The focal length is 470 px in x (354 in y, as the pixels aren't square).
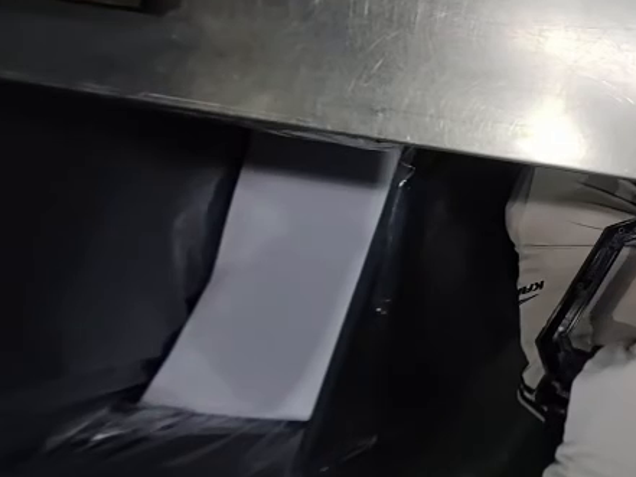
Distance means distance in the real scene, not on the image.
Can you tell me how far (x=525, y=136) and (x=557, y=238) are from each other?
9.11 inches

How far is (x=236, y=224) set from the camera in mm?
878

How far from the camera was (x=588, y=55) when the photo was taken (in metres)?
0.21

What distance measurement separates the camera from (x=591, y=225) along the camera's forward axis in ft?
1.36

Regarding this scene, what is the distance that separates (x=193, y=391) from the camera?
96.0 centimetres

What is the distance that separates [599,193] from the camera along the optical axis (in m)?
0.42

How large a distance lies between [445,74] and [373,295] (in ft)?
0.83

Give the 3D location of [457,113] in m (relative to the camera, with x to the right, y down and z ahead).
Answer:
(0.039, -0.074, 0.259)

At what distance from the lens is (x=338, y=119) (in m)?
0.29

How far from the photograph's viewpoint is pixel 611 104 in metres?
0.21

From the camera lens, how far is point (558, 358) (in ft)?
1.17

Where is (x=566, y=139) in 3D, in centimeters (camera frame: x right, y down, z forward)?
(8.2, -5.4, 23.0)

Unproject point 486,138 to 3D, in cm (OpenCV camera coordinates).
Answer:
(5.0, -5.7, 25.3)

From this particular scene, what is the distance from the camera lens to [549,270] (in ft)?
1.46
